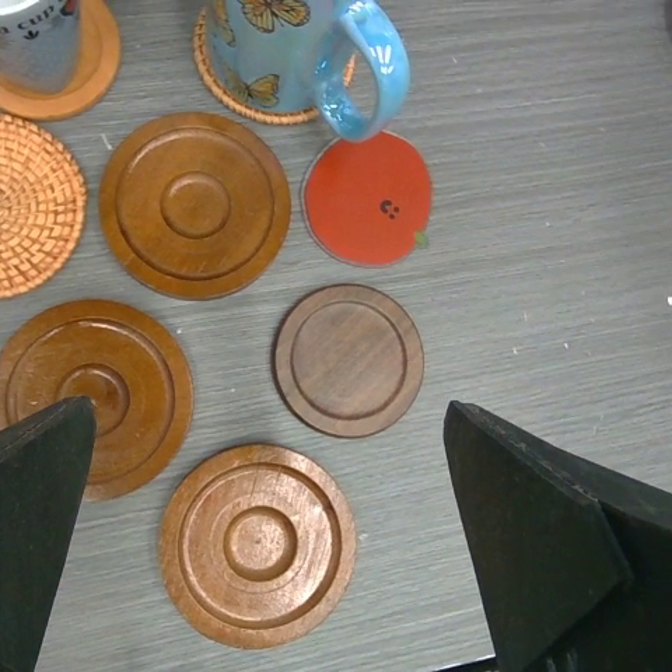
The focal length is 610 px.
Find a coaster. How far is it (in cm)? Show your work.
Position in the image: (259, 531)
Opposite edges: (160, 546), (354, 546)
Apparent size = 354 − 160 = 194 px
Actual size ≈ 10.7 cm
Distance from the camera = focal length × actual size ÷ apparent size = 610 × 10.7 ÷ 194 = 33.6 cm
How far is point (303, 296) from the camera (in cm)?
35.8
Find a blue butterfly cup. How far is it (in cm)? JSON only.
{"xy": [280, 42], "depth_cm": 28.7}
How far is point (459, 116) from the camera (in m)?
0.383
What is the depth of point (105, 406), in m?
0.331
